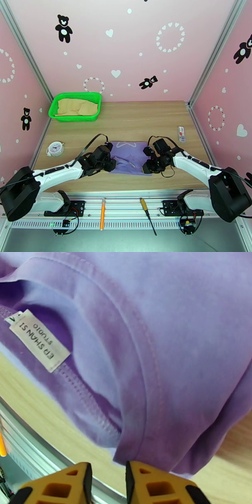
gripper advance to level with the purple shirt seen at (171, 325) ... 1.3 cm.
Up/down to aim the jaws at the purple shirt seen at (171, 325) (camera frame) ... Up.
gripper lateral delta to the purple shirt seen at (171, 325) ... Right 2.3 cm.
